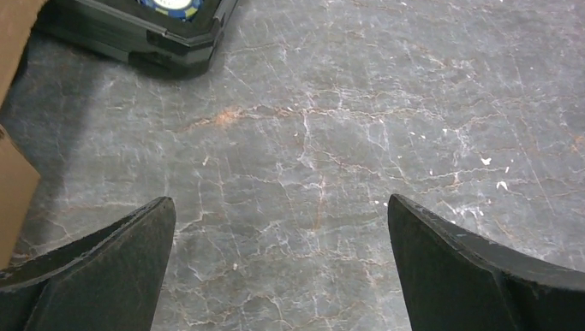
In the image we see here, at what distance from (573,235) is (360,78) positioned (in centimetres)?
23.4

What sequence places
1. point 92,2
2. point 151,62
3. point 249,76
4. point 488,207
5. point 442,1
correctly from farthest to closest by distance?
point 442,1
point 488,207
point 249,76
point 151,62
point 92,2

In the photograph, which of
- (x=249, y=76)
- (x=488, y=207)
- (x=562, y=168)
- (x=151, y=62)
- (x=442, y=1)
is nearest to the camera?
(x=151, y=62)

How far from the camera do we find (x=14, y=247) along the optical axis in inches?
7.67

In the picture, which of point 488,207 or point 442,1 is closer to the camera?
point 488,207

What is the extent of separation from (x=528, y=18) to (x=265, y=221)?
0.41 metres

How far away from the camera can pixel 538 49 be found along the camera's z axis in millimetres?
422

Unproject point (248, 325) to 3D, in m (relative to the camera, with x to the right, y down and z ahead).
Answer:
(-0.026, 0.095, 0.219)

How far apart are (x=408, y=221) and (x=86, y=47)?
231 mm

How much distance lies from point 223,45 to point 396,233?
8.39 inches

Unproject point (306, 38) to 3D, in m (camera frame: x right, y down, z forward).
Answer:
(0.012, -0.110, 0.317)

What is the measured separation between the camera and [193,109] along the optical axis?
0.26 metres

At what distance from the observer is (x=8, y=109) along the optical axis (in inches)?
8.70

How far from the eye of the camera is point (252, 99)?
278mm

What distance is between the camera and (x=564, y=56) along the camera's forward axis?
17.02 inches

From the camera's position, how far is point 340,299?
24.2cm

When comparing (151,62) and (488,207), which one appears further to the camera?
(488,207)

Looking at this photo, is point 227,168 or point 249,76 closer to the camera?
point 227,168

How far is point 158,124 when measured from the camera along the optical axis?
0.25m

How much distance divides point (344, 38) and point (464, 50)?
0.14m

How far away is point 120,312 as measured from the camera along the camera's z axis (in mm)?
100

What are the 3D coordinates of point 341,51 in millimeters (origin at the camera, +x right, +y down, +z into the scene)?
(43, -100, 325)

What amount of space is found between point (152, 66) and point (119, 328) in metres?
0.18
